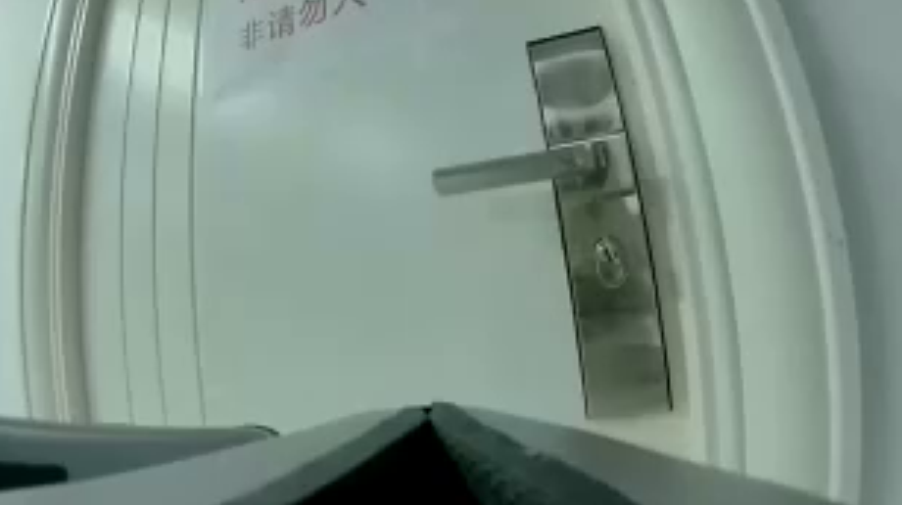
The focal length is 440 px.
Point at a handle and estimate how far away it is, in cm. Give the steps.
Position in the image: (580, 162)
Opposite edges: (432, 174), (608, 162)
Size in pixels = √((608 - 432)² + (174 - 162)²) = 176 px
Physical size ≈ 13.0 cm
Distance = focal length · physical size / size in pixels = 440 · 13.0 / 176 = 32.5 cm
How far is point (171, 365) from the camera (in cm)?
49.9
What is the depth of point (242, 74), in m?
0.525
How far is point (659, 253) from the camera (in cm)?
32.8
